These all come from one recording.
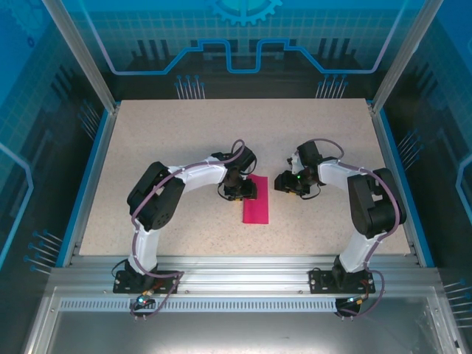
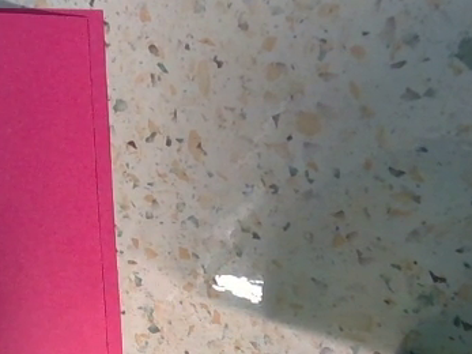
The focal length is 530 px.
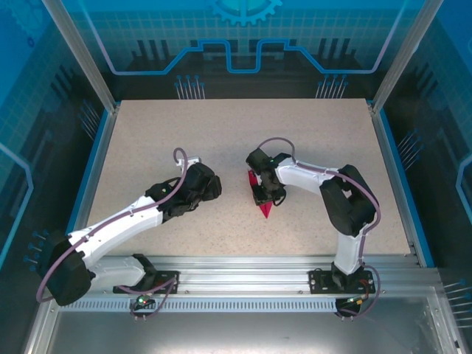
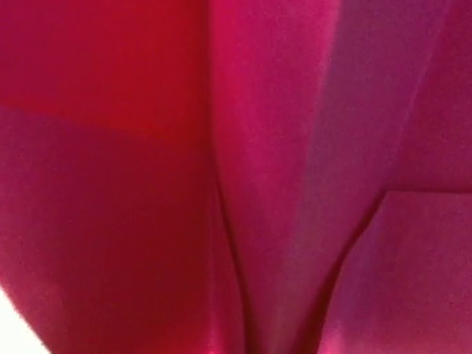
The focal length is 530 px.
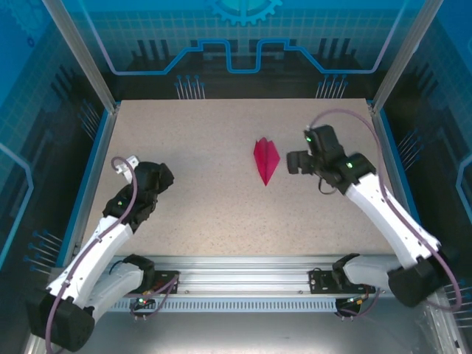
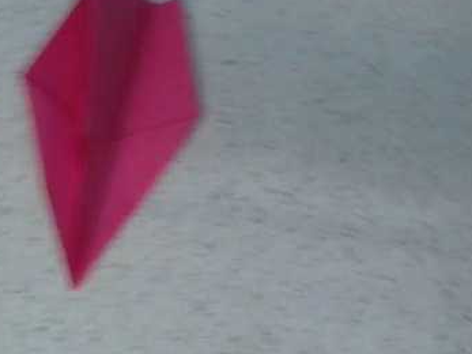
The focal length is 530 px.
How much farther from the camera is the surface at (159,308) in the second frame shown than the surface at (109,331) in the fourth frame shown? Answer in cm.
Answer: 2.2
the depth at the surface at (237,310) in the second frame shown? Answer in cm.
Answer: 10.7
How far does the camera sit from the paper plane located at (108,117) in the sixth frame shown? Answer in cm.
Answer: 34.0
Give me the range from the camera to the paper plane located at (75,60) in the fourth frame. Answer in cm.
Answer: 8.1
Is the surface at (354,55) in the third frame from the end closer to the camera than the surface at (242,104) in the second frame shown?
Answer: yes
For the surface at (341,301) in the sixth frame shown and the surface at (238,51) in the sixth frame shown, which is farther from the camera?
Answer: surface at (238,51) in the sixth frame shown
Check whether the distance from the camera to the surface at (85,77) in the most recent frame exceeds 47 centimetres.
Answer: no
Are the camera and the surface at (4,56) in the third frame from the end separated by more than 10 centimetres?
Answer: no
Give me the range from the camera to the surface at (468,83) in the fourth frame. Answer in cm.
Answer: 7.9
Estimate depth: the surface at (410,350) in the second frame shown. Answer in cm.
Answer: 8.8
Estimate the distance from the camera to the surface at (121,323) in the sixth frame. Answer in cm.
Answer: 31.8
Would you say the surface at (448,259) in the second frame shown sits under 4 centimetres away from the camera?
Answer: no
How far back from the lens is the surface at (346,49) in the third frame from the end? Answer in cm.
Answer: 7.4
